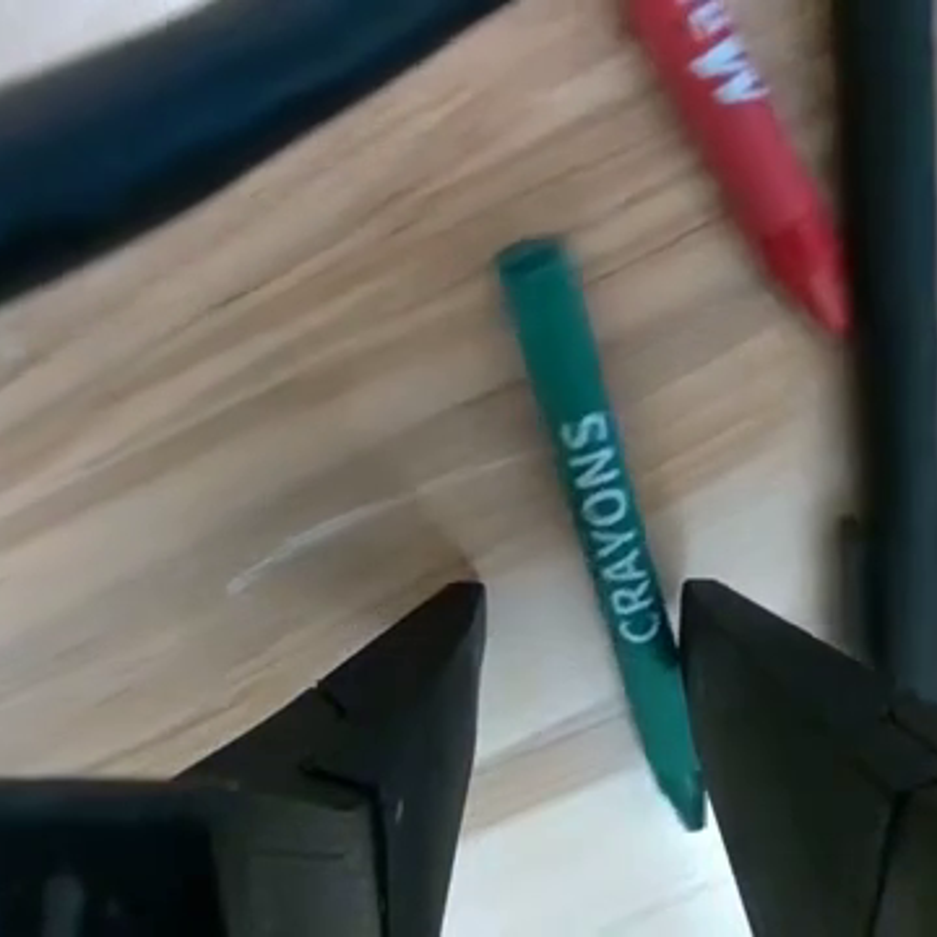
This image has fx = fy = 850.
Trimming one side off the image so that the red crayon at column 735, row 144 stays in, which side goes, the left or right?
left

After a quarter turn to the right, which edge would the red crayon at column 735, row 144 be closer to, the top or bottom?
bottom

